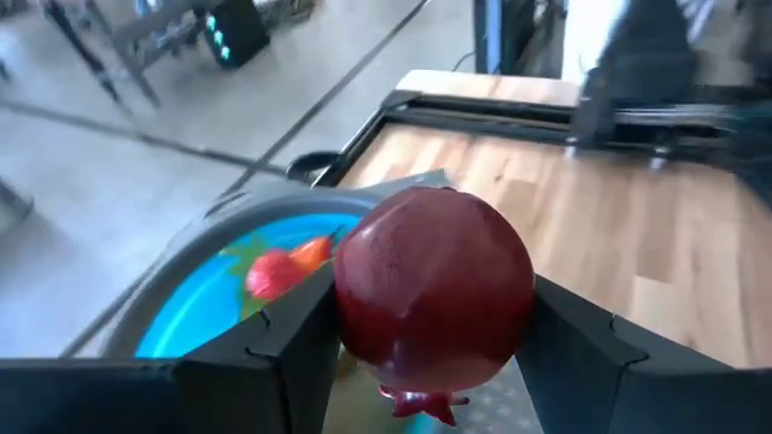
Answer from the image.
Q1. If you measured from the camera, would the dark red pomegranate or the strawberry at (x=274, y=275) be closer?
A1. the dark red pomegranate

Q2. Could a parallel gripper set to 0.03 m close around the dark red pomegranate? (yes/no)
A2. no

